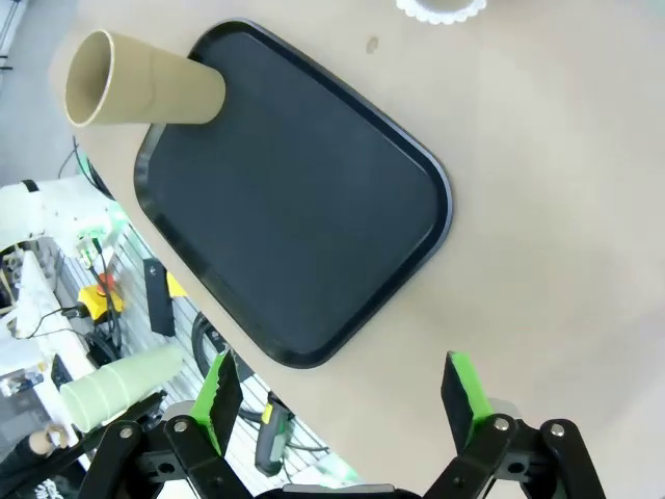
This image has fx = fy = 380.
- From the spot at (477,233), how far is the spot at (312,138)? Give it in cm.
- 17.0 centimetres
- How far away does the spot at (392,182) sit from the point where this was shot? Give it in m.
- 0.316 metres
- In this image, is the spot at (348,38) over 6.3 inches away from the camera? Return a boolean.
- True
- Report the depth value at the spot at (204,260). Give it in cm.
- 42.1 centimetres
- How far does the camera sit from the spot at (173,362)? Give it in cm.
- 66.9 centimetres
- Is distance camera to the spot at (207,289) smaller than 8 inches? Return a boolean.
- False
